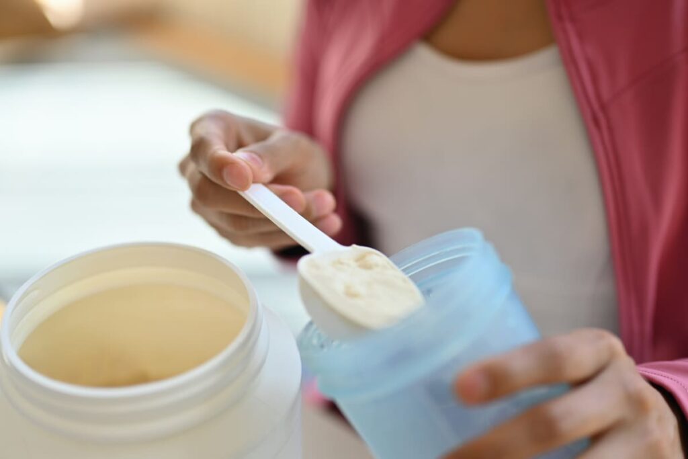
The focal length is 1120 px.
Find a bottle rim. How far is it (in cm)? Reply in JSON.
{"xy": [420, 327], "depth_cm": 46.5}
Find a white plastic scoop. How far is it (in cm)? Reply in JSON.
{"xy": [341, 276], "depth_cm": 51.3}
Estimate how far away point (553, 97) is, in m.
0.74
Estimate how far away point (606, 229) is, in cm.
73.2
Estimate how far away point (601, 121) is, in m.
0.70
